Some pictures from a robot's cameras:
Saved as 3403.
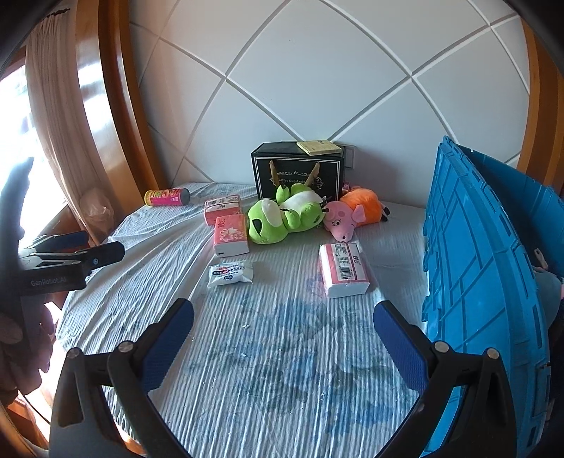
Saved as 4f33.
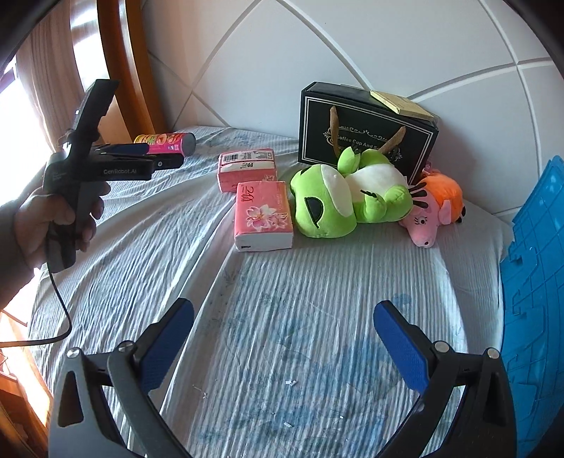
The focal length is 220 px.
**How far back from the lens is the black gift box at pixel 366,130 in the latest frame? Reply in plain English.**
The black gift box at pixel 366,130 in the latest frame sits about 36.5 centimetres away.

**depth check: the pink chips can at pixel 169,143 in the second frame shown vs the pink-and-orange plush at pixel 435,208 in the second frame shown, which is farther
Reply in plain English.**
Looks like the pink chips can.

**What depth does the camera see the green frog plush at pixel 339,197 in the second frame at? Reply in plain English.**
30.8 centimetres or so.

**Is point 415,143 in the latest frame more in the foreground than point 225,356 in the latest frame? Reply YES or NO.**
NO

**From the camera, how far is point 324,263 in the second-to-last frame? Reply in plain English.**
Estimated at 46.6 centimetres.

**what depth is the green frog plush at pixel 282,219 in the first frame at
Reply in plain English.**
Approximately 54.6 centimetres.

